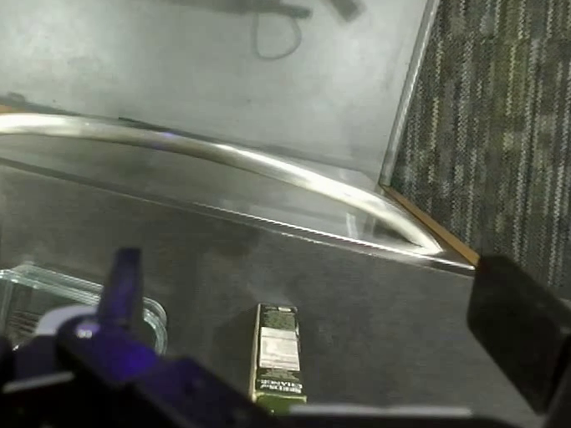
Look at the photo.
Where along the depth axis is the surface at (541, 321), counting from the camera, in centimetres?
13.9
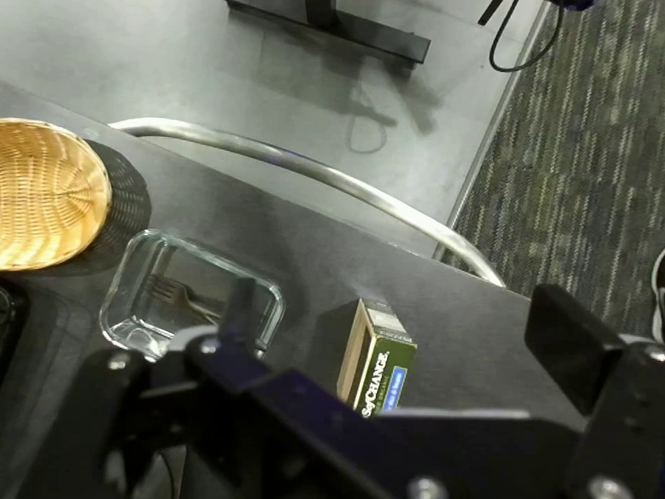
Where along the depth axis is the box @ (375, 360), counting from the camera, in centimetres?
39.9
